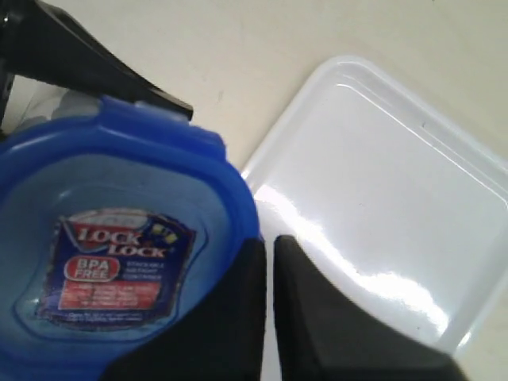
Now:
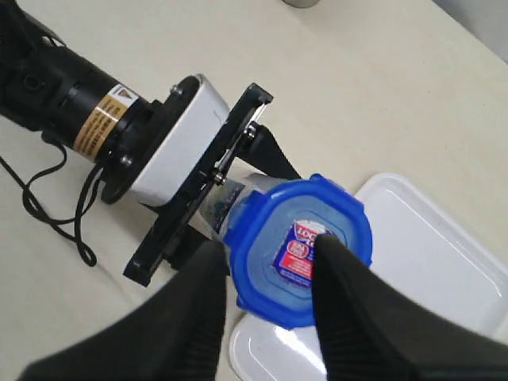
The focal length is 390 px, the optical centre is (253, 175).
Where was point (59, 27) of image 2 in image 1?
out of view
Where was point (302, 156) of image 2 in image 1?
[205, 49]
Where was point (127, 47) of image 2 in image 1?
out of view
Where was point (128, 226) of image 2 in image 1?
out of view
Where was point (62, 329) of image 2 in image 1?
out of view
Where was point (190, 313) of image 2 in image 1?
on the gripper
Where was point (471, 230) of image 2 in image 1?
[471, 125]
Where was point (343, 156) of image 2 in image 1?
[269, 39]
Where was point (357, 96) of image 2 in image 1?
out of view
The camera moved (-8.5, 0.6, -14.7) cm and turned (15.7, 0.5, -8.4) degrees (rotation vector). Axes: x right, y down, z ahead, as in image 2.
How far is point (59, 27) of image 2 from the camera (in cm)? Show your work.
Match in image 1: out of view, so can't triangulate
Estimated depth ≈ 45.7 cm
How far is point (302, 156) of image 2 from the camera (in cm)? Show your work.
Match in image 1: (205, 49)
Lens distortion: small
Without the rotation = (205, 49) rotated by (-15.7, -0.5, 8.4) degrees = (214, 154)
Parallax in x = 214 − 302 = -88 px
Pixels from centre = 214 − 253 = -39 px
Depth = (focal length × move right − pixels from centre × move ahead) / parallax = (390 × (-8.5) − (-39) × (-14.7)) / (-88) = (-3315 − 573.3) / (-88) = -3888.3 / (-88) = 44.2 cm
